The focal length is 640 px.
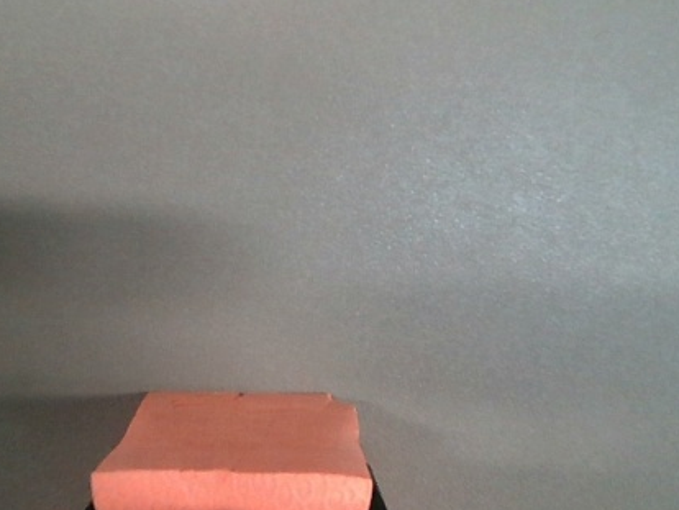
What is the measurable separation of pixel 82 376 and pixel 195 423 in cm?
5.1

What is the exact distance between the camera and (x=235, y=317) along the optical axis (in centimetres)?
18.1

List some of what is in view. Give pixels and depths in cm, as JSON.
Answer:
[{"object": "orange block", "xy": [233, 492], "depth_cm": 11.7}]

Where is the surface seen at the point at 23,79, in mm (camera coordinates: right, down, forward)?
(-89, -50, 171)

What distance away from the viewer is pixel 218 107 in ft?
0.585

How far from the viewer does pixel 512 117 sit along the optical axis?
189 mm

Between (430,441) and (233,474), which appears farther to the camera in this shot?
(430,441)

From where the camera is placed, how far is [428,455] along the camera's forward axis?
0.190m

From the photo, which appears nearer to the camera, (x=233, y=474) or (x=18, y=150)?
(x=233, y=474)

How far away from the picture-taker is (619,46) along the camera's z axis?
0.630 ft

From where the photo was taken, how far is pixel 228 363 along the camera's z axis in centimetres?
18.2

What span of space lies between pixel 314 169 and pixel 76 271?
74 mm

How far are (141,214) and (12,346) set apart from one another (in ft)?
0.175

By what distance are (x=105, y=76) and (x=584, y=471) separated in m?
0.183

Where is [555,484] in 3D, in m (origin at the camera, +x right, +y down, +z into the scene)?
(0.064, 0.069, 0.196)

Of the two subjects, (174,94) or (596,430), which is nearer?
(174,94)

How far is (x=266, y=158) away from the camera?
0.180 m

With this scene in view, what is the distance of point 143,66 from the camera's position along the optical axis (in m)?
0.175
